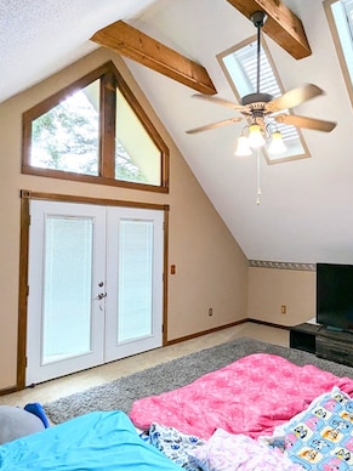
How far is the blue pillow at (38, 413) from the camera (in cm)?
236.7
